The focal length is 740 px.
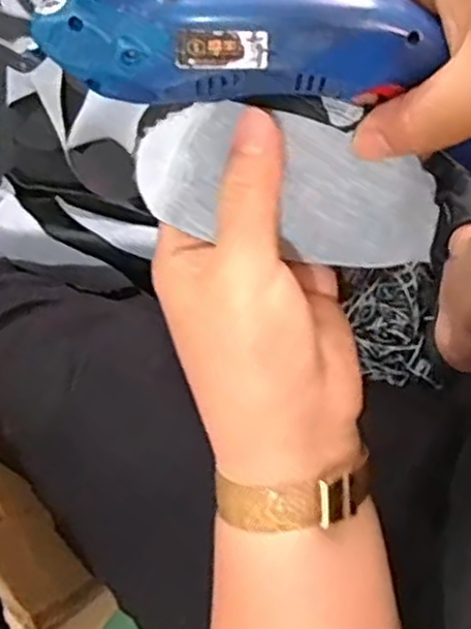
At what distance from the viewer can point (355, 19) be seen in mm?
238

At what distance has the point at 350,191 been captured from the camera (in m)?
0.284

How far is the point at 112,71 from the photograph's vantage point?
24.1 centimetres

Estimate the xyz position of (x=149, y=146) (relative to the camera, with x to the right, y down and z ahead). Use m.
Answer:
(-0.035, -0.072, 0.308)

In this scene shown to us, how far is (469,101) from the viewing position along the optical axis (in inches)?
9.54

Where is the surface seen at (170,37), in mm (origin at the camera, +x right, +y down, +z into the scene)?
(-21, -90, 229)

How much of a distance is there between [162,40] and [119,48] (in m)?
0.015

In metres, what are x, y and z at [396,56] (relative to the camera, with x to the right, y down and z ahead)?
(0.057, -0.091, 0.246)

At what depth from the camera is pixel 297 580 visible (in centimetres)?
27.0

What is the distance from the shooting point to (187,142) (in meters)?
0.287

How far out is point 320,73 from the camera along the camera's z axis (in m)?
0.242

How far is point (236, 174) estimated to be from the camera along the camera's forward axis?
25.4 cm

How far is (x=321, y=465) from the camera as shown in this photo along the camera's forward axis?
27.0 centimetres
